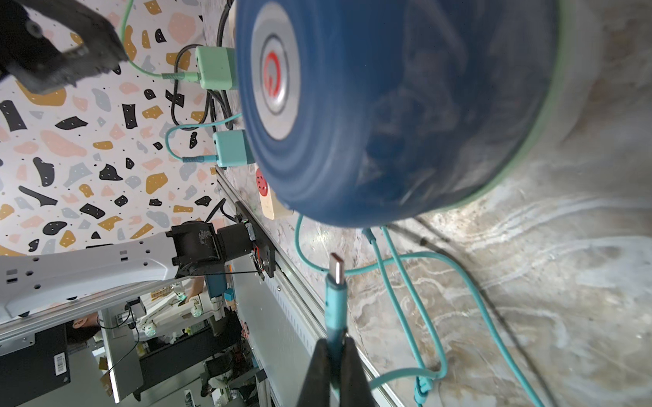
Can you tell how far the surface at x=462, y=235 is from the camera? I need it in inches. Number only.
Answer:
6.1
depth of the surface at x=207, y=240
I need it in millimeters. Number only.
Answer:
475
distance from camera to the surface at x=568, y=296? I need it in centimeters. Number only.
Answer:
11.5
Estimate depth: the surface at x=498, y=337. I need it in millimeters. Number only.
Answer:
147
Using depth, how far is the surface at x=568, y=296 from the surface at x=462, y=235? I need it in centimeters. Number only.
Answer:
5.3
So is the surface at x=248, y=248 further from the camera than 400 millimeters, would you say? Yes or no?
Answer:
yes
